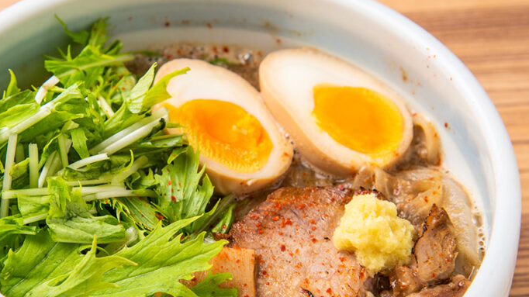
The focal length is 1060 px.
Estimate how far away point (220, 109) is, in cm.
35.4
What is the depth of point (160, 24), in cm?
36.8
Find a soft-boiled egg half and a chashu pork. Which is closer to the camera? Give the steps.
Soft-boiled egg half: at (334, 110), depth ≈ 35.4 cm
Chashu pork: at (301, 282), depth ≈ 30.8 cm
Comparison: 30.8 < 35.4
Closer to the camera: chashu pork
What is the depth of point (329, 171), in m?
0.348
